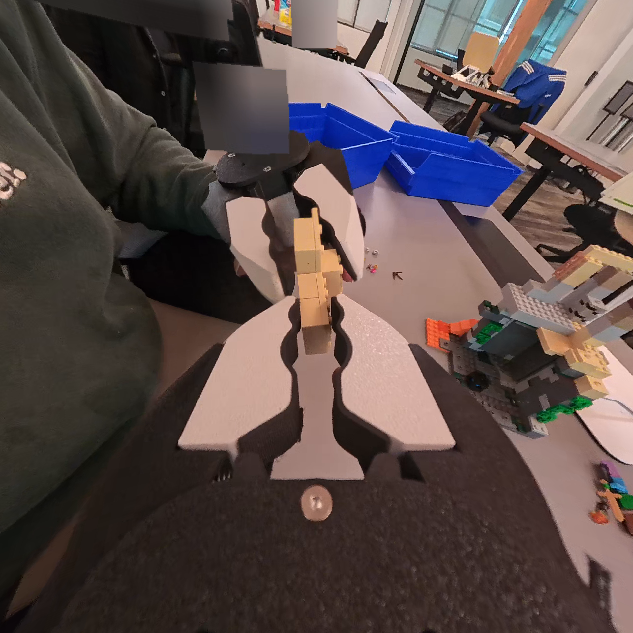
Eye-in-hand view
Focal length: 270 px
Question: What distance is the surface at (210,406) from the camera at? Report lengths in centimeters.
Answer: 7.2 cm

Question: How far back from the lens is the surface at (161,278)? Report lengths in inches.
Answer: 11.7 in

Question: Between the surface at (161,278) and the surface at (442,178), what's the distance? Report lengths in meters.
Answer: 0.646 m

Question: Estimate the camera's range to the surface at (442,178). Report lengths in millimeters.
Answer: 631 mm

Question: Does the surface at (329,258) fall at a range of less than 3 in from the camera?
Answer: nope

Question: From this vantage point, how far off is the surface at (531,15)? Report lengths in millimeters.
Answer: 3047 mm

